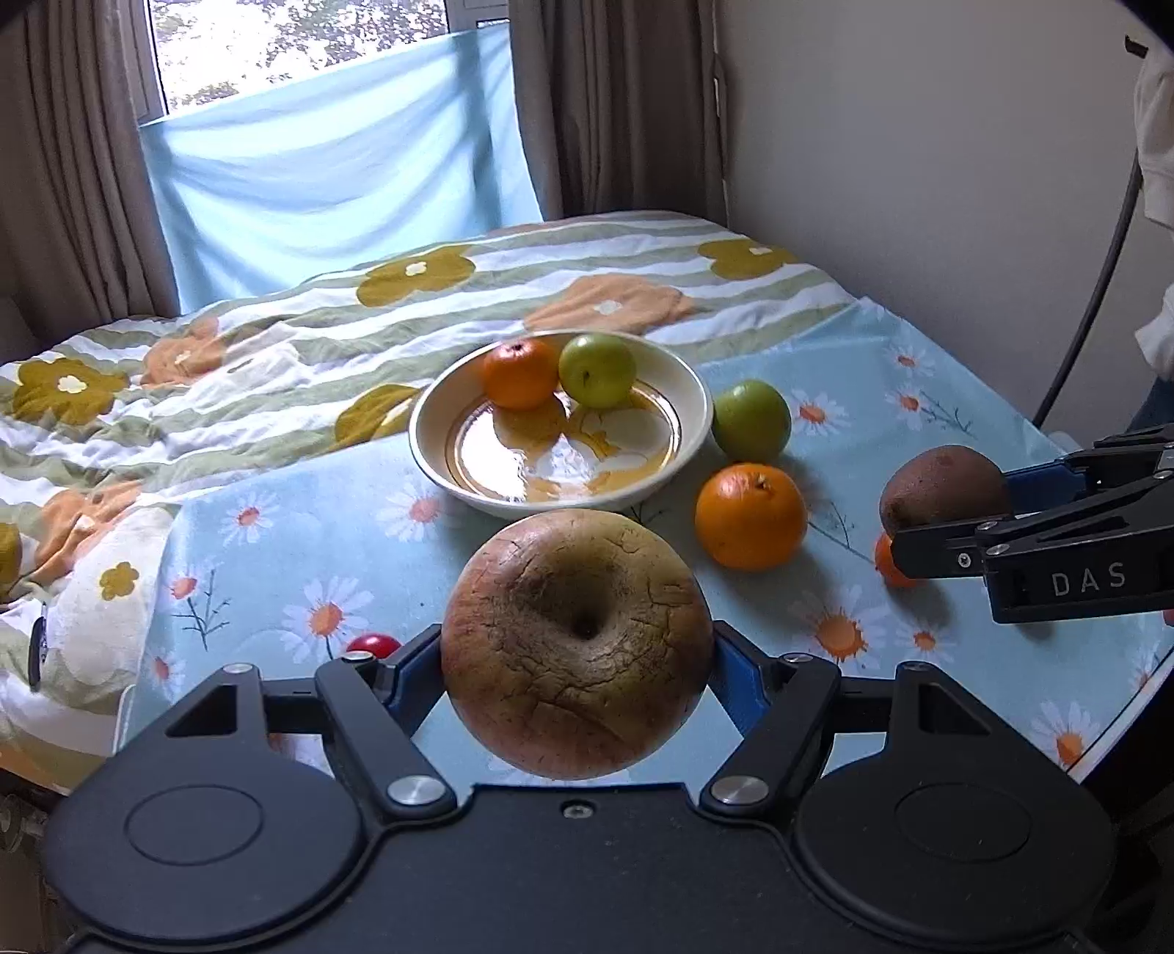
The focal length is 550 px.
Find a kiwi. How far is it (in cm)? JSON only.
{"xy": [952, 481], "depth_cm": 16.8}
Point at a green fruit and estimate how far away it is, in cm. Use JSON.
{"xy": [752, 415], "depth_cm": 32.6}
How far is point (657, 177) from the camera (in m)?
1.375
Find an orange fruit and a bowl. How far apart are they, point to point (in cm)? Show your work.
Orange fruit: at (752, 511), depth ≈ 26.5 cm
Bowl: at (511, 465), depth ≈ 35.8 cm
Gap in the image plane ≈ 13.4 cm
Depth gap = 35.8 - 26.5 = 9.3 cm
Distance = sqrt(gap in the image plane^2 + depth gap^2) = sqrt(13.4^2 + 9.3^2) = 16.3 cm
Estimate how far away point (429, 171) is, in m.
1.328
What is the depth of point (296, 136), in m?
1.110
